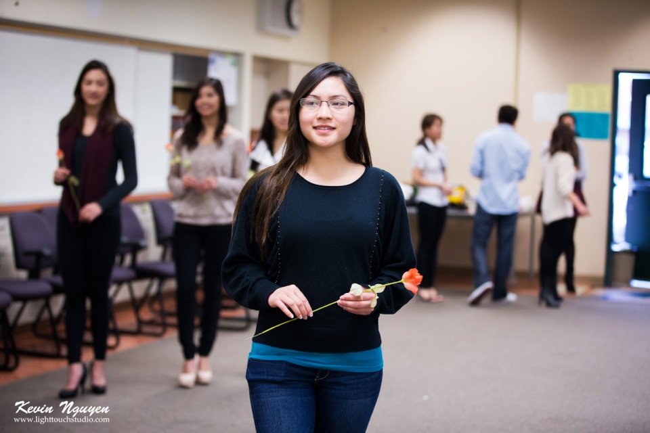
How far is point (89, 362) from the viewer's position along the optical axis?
4805 millimetres

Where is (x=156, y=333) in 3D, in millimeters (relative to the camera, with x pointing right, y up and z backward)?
(-1211, -840, -5703)

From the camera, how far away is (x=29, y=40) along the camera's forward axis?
549cm

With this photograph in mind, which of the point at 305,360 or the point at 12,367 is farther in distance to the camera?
the point at 12,367

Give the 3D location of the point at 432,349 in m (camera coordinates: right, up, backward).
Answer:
(0.73, -0.90, -5.35)

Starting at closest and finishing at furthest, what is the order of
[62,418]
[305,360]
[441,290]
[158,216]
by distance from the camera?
[305,360] → [62,418] → [158,216] → [441,290]

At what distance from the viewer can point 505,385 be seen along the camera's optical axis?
4.54 meters

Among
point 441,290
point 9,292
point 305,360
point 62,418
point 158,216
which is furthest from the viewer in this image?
point 441,290

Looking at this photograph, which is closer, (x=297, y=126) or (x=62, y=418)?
(x=297, y=126)

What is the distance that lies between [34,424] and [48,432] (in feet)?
0.43

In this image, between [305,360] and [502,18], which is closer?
[305,360]

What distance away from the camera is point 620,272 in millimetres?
8188

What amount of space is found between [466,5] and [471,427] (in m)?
5.77

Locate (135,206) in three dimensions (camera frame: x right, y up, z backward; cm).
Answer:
(-155, 8, -648)

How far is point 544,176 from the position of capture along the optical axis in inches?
270

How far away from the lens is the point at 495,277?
700 centimetres

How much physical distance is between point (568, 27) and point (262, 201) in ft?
22.9

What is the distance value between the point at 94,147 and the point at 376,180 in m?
2.33

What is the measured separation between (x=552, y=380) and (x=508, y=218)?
96.7 inches

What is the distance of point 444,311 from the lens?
21.9 feet

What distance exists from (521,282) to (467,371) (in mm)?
3654

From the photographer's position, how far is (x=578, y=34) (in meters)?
8.16

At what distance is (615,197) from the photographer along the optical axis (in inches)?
321
